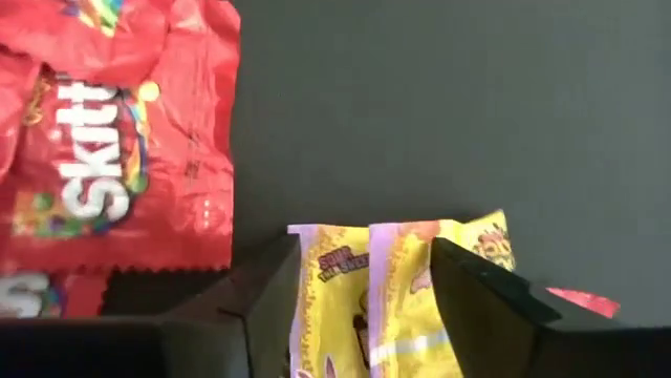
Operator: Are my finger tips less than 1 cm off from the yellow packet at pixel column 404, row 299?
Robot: No
